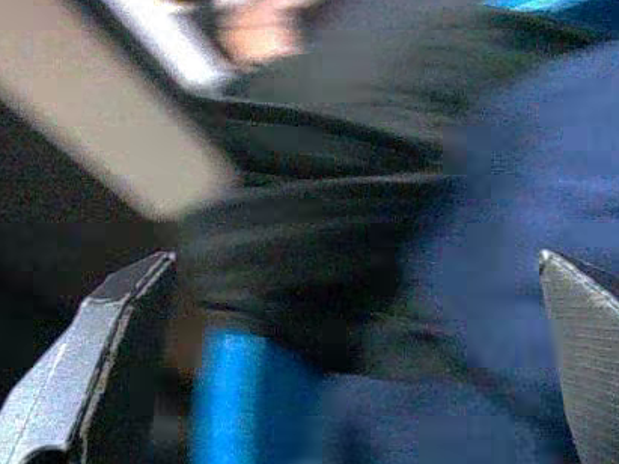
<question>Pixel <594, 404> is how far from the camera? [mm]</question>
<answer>100 millimeters</answer>
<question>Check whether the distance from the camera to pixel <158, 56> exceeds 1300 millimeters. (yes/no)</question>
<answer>no</answer>
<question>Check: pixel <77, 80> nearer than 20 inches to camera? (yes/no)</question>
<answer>no</answer>
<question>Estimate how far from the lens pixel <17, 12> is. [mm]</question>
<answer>809 millimeters</answer>
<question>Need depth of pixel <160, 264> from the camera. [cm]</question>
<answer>10.6 centimeters</answer>
